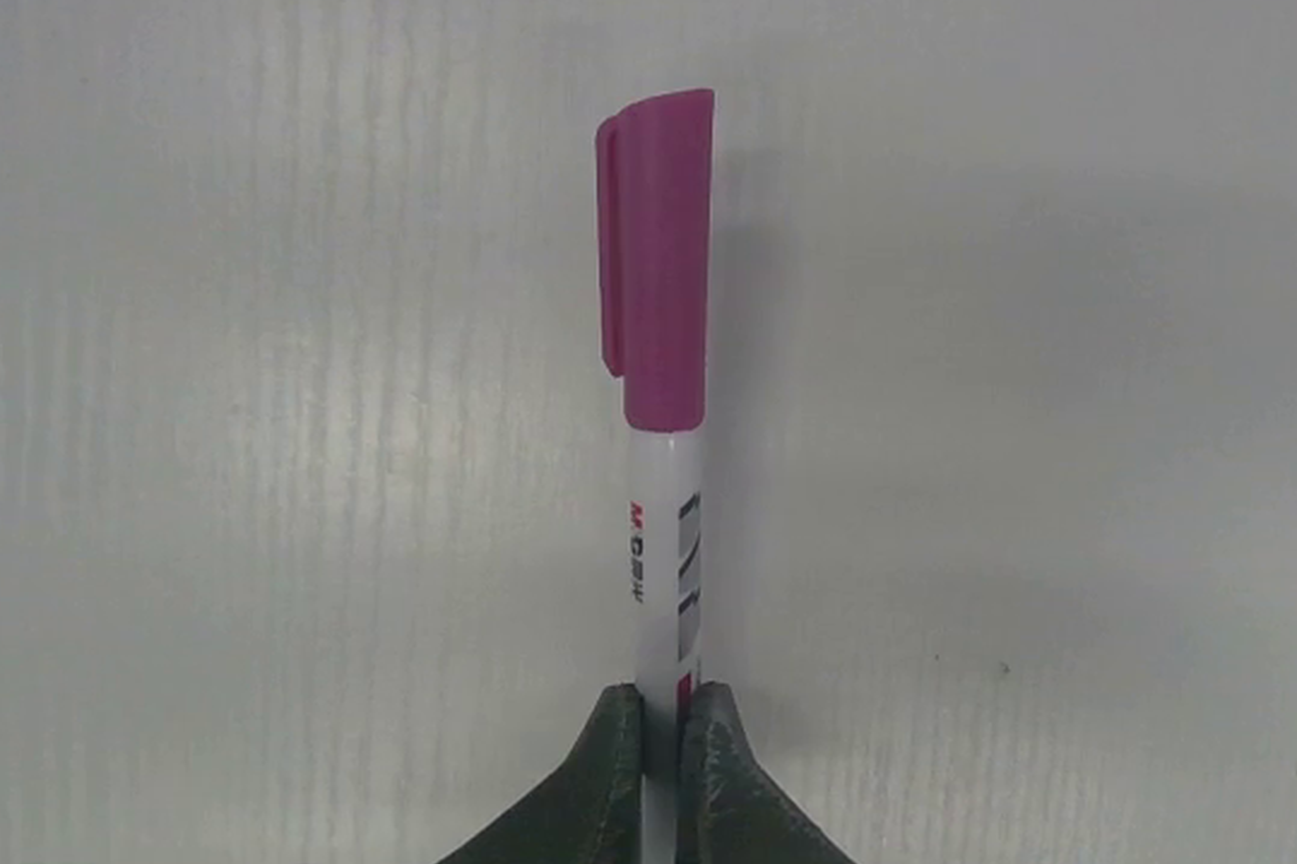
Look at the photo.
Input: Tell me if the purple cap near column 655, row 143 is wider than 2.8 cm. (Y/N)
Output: N
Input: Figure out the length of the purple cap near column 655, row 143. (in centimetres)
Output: around 3.9 cm
